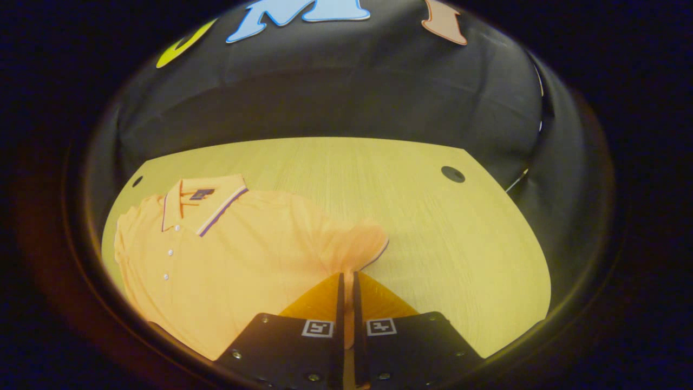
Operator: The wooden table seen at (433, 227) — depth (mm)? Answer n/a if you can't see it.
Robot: 189 millimeters.
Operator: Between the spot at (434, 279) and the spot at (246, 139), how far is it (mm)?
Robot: 467 millimeters.
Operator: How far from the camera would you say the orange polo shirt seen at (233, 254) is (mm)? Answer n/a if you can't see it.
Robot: 153 millimeters.
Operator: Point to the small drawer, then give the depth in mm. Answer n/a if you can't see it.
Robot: n/a
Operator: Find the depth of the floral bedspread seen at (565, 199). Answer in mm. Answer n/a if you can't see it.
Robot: n/a
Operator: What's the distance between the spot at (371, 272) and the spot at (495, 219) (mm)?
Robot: 221 millimeters.
